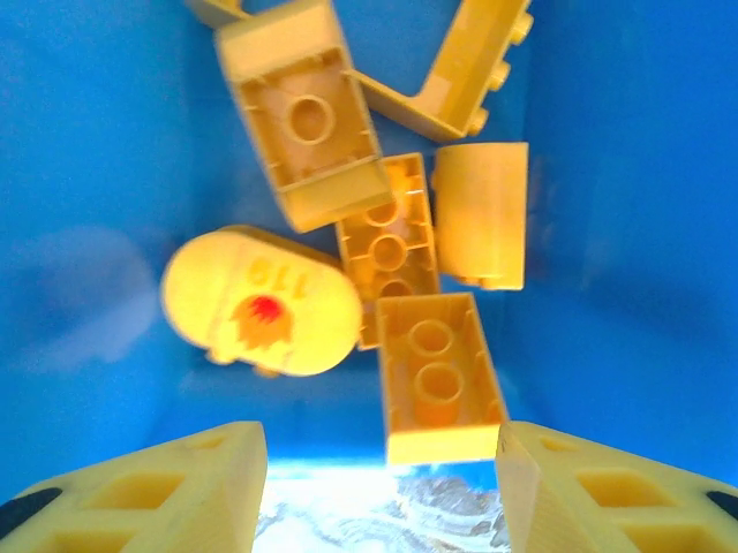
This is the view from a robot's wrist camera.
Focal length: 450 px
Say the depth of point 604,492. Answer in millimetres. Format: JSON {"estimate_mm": 70}
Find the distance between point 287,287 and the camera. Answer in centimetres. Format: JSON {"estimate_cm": 14.4}
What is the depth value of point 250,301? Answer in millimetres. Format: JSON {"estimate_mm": 143}
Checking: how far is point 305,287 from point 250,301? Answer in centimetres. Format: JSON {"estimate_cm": 1.8}
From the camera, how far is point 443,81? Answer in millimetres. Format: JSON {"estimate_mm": 164}
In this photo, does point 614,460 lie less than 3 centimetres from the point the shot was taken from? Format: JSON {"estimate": false}
